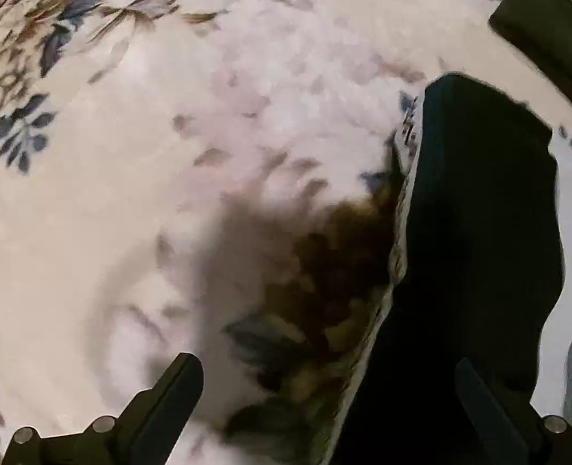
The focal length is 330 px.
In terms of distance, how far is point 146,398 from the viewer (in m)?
0.078

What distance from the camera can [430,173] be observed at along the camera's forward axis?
0.420ft

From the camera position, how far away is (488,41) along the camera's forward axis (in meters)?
0.253

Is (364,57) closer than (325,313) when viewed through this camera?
No

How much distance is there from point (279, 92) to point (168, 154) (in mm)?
79

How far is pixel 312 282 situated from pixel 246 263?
0.111ft

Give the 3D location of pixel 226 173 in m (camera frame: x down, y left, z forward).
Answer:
(-0.031, 0.032, 0.171)

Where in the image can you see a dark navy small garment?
(464,283)

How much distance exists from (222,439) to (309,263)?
10.0 centimetres

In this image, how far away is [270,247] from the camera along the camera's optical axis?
0.534ft

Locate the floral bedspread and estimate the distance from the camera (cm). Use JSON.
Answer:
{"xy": [165, 165], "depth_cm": 16.6}

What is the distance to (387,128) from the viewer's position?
20.1 centimetres

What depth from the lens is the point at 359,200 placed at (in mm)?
179

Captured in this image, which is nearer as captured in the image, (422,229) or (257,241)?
(422,229)

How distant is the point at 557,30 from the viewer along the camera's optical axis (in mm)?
202

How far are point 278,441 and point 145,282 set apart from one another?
102 mm

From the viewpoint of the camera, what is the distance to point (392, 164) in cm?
19.2

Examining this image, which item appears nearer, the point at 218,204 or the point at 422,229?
the point at 422,229

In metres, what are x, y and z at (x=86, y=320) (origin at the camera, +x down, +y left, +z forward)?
(0.041, 0.103, 0.140)
